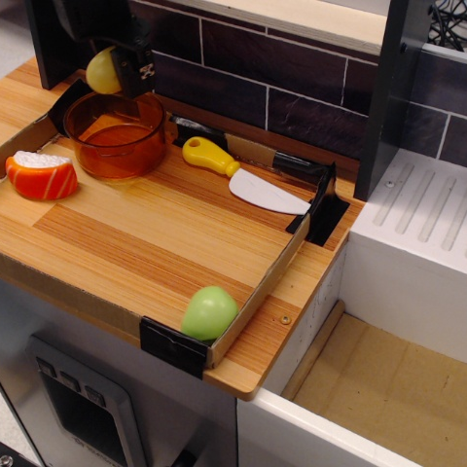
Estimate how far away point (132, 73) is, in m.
0.460
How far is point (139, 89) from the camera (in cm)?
48.6
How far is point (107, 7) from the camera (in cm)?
43.3
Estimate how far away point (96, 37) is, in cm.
44.0
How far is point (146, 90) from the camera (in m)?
0.491
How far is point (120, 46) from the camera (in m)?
0.433
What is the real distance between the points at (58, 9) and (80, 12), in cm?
2.0
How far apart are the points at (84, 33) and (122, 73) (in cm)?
3.9
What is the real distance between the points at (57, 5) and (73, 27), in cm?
2.0
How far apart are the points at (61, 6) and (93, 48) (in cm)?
7.2
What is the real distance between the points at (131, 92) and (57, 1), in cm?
9.0
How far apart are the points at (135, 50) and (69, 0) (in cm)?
5.5
